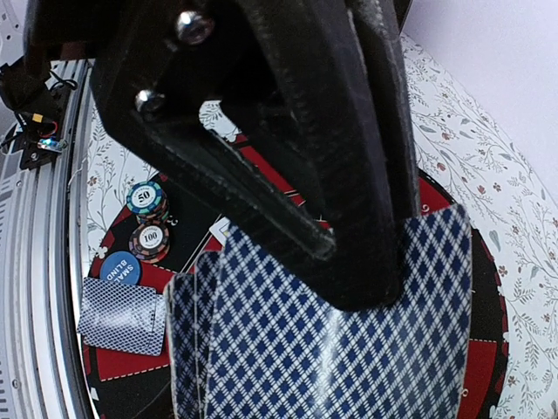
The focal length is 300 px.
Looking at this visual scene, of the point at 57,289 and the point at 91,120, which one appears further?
the point at 91,120

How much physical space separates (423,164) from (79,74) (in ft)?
2.091

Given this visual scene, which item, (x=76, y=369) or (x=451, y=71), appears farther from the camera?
(x=451, y=71)

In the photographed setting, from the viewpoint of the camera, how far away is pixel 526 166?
0.411 meters

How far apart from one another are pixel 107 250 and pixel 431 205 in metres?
0.388

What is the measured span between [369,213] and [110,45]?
0.070 m

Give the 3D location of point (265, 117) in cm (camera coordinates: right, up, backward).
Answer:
(-0.5, 2.7, -8.7)

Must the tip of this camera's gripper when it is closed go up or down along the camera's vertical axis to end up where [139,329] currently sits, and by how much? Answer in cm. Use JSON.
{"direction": "down", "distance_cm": 6.4}

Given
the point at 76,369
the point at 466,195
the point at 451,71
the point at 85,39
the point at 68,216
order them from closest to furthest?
the point at 85,39
the point at 76,369
the point at 68,216
the point at 466,195
the point at 451,71

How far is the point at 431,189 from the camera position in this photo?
0.358 m

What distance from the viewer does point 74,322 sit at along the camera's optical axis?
25.8cm

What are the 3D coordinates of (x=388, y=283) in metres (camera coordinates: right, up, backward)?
(0.023, -0.016, -0.059)

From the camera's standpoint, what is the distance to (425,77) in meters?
0.508

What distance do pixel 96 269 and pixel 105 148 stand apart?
0.178 metres

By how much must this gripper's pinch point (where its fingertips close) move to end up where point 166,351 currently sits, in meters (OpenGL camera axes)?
(-0.107, -0.081, -0.146)

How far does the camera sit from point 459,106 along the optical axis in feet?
1.539

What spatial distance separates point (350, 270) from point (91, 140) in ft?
1.426

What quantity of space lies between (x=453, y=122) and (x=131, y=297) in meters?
0.539

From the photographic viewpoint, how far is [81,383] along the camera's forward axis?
222mm

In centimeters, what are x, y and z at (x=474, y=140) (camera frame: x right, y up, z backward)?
(33.3, 11.5, -42.5)

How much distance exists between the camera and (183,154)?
0.063 m

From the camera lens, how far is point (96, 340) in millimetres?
230

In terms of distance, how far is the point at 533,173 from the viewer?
405 mm

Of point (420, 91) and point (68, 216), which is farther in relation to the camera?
point (420, 91)

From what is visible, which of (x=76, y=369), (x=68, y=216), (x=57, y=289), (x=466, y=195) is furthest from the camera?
(x=466, y=195)

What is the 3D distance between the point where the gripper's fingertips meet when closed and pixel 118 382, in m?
0.229

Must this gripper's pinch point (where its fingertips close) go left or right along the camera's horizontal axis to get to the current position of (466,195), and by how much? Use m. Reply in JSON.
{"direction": "right", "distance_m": 0.261}
